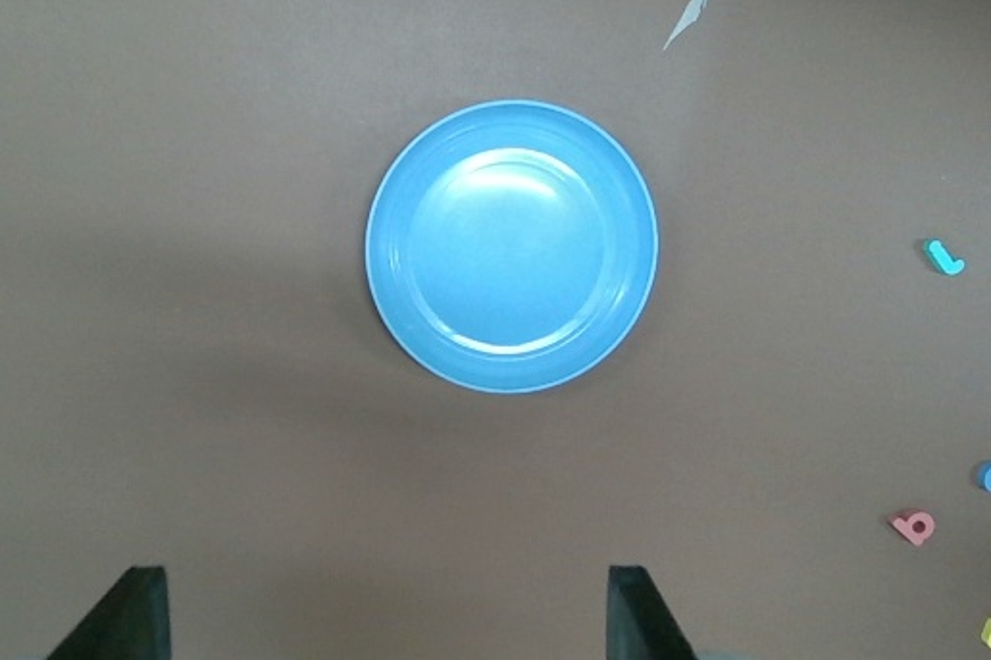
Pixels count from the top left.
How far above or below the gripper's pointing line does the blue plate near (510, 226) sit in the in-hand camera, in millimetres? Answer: 83 mm up.
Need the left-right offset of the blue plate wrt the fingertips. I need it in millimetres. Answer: 60 mm to the right.
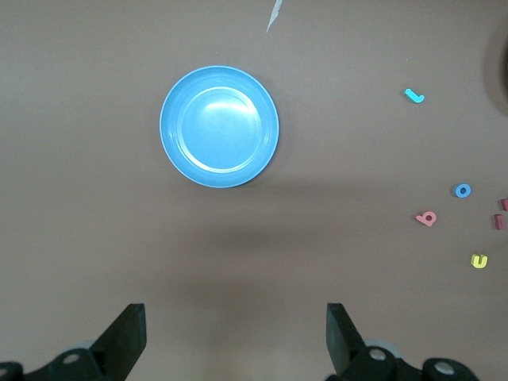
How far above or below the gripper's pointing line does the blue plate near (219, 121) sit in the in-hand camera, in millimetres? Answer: 154 mm up.
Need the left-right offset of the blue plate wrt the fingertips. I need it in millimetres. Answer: 53 mm to the left.
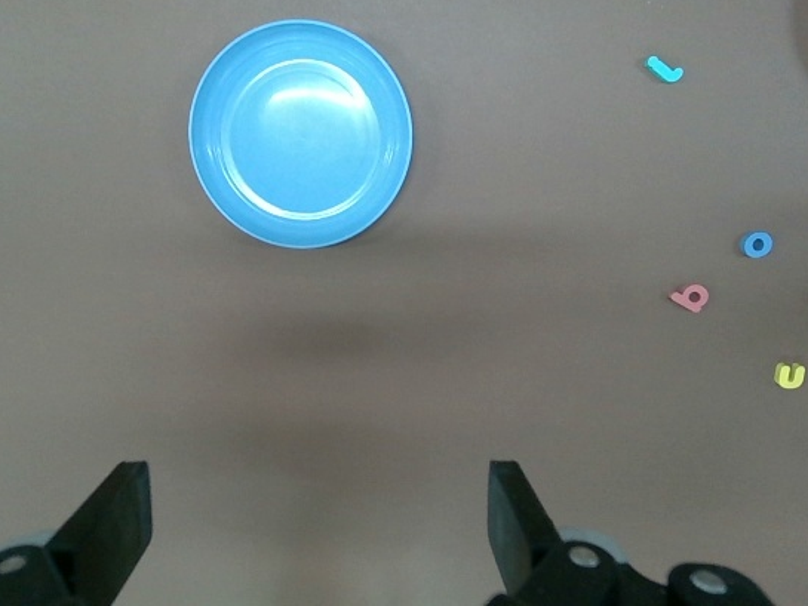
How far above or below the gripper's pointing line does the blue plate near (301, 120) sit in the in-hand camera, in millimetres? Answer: 153 mm up.
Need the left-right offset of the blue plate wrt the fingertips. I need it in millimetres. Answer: 41 mm to the left.
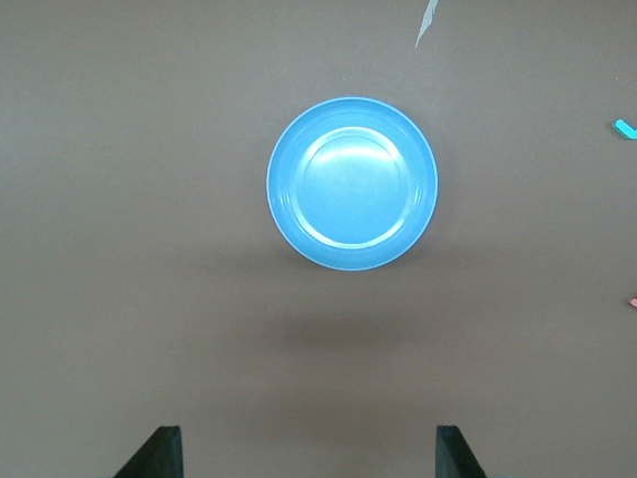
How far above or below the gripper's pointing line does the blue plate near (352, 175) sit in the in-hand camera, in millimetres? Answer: 146 mm up.
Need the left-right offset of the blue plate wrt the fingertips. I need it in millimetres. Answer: 27 mm to the right.
